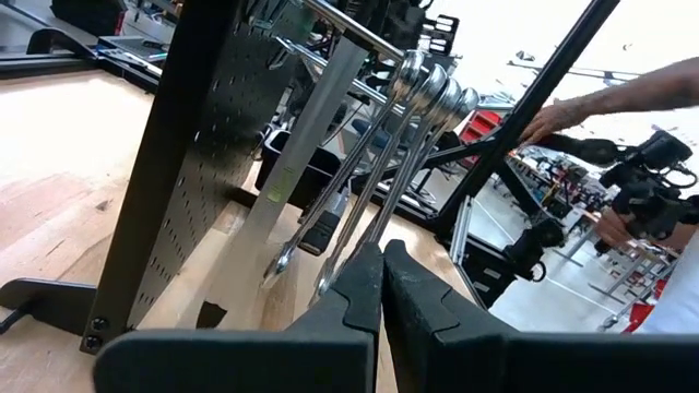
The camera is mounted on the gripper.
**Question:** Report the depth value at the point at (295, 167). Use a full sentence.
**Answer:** From where the picture was taken, the point at (295, 167) is about 20.5 cm away.

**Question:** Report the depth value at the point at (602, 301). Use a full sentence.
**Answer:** From where the picture was taken, the point at (602, 301) is about 395.4 cm away.

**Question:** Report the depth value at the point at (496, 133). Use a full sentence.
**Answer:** From where the picture was taken, the point at (496, 133) is about 72.3 cm away.

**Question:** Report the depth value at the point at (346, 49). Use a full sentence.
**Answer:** From where the picture was taken, the point at (346, 49) is about 17.4 cm away.

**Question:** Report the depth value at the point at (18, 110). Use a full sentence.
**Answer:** From where the picture was taken, the point at (18, 110) is about 38.8 cm away.

